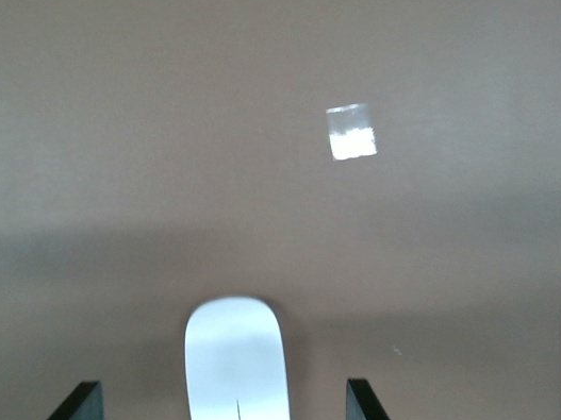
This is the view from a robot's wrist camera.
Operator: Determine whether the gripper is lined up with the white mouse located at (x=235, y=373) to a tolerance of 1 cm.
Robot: Nope
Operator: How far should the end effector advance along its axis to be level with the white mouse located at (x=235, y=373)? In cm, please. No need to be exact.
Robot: 8
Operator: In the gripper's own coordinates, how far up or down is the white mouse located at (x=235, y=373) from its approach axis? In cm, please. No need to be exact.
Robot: down: 3
